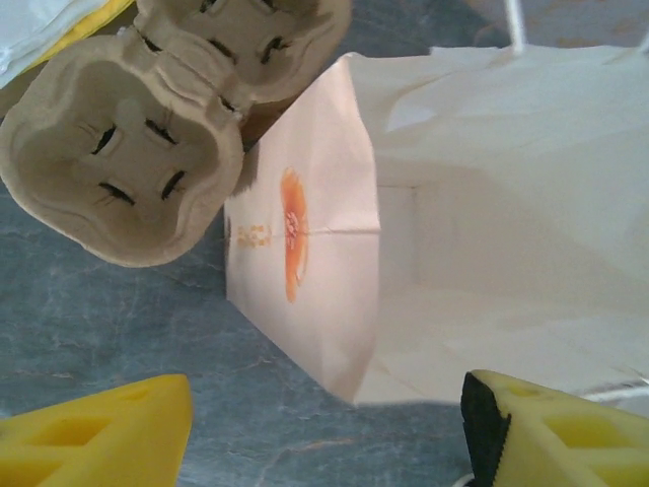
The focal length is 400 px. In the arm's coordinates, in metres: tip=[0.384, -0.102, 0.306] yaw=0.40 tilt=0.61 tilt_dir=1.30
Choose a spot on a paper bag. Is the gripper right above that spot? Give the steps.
Paper bag: at (501, 162)
Spot straight below the gripper: (200, 286)
Error right in the image ≈ 0.214 m
Error up in the image ≈ 0.100 m
Image right, in the arm's axes = (cos(yaw), sin(yaw)) = (cos(0.40), sin(0.40)) = (0.921, 0.389)
Image up, in the arm's axes = (-sin(yaw), cos(yaw)) = (-0.389, 0.921)
Move = error right × image right + error up × image up = 0.214 × (0.921, 0.389) + 0.100 × (-0.389, 0.921) = (0.158, 0.175) m
Goal = tip + move = (0.384, -0.102) + (0.158, 0.175) = (0.542, 0.073) m
Length of the move = √(0.158² + 0.175²) = 0.236 m
Lined up (within 0.02 m)? 0.236 ≥ 0.02, so no
